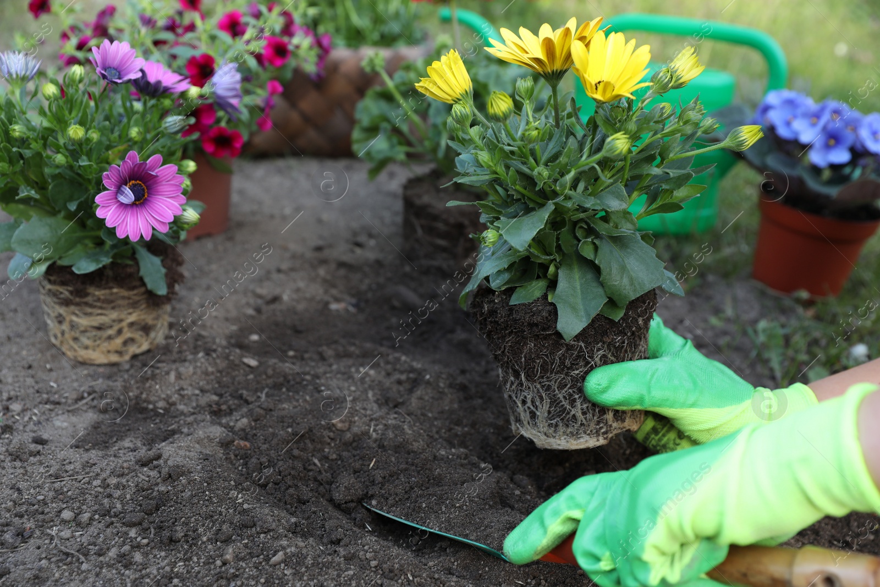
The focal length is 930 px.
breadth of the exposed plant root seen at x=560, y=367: 5.3 in
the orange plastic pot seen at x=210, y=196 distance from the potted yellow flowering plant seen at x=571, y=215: 18.0 in
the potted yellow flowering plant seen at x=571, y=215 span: 11.1 in
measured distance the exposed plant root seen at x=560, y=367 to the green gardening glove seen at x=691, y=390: 3.6 in
